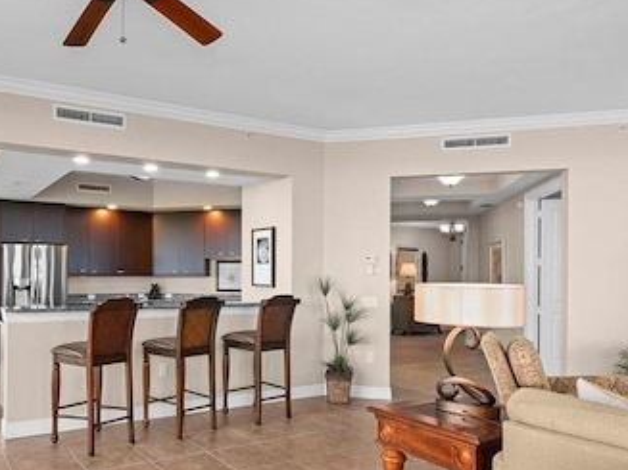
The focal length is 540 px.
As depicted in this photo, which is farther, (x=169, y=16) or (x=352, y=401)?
(x=352, y=401)

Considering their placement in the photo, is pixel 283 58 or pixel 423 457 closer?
pixel 423 457

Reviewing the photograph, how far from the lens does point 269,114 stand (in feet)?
16.4

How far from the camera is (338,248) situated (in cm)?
564

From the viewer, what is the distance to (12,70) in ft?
11.5

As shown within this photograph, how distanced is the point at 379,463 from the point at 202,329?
1.59 meters

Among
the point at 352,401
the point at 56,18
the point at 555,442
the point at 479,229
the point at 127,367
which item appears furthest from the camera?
the point at 479,229

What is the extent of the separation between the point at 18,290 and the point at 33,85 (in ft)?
12.8

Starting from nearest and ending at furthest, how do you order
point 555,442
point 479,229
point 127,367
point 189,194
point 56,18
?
point 555,442 → point 56,18 → point 127,367 → point 189,194 → point 479,229

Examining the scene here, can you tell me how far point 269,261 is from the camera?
223 inches

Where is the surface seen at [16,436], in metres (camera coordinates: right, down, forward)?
(-2.25, 1.53, 3.63)

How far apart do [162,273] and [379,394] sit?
4064mm

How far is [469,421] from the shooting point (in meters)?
2.49

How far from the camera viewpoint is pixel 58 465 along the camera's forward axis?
315 centimetres

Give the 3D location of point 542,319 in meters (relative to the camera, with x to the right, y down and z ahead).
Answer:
(2.71, 1.08, 7.33)

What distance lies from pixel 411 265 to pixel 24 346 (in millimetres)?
10264

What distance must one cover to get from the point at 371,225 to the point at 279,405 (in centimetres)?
199

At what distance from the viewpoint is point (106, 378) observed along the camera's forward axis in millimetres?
4144

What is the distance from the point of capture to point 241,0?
2969 millimetres

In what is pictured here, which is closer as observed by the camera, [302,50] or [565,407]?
[565,407]

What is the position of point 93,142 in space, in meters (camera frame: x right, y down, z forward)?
(-1.78, -0.74, 4.13)

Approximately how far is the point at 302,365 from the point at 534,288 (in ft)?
11.2

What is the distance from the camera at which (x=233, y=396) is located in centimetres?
496
